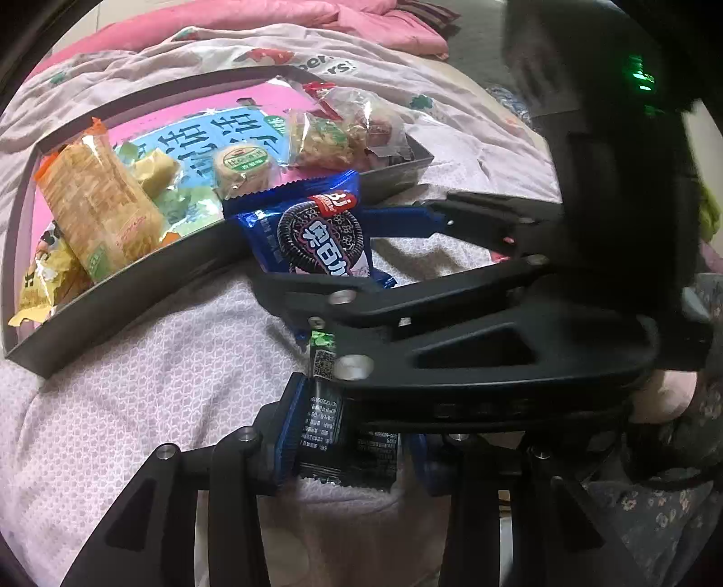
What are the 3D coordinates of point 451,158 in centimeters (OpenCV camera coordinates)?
(9.9, -15.5, 24.5)

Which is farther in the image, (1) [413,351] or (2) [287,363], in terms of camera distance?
(2) [287,363]

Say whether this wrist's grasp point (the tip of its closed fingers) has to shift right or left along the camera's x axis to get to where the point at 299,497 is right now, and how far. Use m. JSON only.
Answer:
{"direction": "left", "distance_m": 0.023}

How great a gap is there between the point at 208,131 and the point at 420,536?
1.013ft

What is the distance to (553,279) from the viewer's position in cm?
6.3

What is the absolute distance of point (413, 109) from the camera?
315 mm

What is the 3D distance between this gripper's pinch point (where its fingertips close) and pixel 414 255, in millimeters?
93

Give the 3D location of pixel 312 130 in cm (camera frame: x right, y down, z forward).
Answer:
(-3.0, -12.3, 16.1)

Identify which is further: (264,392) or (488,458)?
(264,392)

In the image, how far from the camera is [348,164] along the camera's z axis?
7.08 inches

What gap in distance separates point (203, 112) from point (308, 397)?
0.872 feet

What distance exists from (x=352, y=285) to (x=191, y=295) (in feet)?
0.273

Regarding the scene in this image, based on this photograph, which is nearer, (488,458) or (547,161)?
(488,458)

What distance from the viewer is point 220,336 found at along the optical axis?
11.5 centimetres

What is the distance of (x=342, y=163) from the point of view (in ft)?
0.584

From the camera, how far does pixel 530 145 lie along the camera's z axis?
38.8cm

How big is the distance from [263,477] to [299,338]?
0.071 meters

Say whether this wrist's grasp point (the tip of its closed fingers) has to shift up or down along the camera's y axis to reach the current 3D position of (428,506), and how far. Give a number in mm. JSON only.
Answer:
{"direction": "down", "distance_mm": 61}

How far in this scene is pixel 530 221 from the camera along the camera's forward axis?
0.318 ft

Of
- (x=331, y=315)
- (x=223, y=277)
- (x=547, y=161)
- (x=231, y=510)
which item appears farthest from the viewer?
(x=547, y=161)

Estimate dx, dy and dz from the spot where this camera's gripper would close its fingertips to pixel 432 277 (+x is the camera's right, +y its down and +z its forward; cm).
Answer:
(4.9, -5.5, 4.4)

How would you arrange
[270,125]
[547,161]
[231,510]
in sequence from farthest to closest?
[547,161], [270,125], [231,510]

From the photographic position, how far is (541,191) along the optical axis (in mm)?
294

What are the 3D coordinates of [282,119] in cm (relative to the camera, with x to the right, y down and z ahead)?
(-6.9, -17.7, 21.0)

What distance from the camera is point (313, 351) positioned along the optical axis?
0.117m

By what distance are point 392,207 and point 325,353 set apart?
87 millimetres

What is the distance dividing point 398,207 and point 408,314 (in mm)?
91
